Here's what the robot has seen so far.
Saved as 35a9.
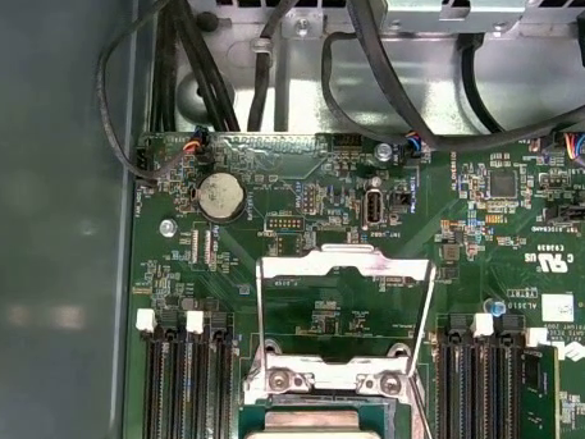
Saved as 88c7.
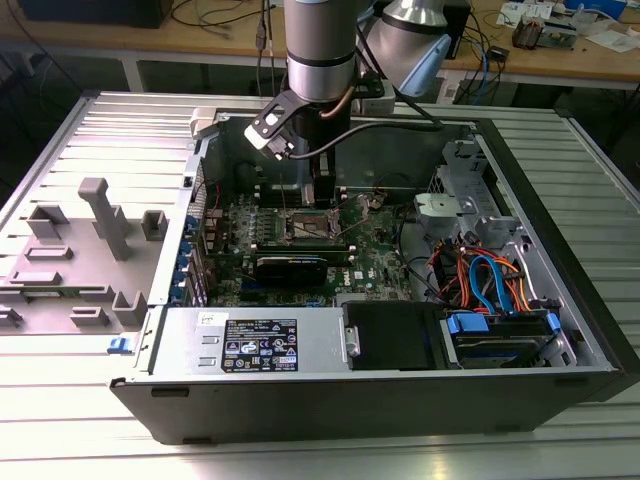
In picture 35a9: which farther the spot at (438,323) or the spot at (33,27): The spot at (438,323).
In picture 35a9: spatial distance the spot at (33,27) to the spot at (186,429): 16.0 cm.
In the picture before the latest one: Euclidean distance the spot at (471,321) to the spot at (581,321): 5.0 cm.
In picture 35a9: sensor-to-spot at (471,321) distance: 20.6 cm.
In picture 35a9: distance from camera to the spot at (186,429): 20.9 cm.
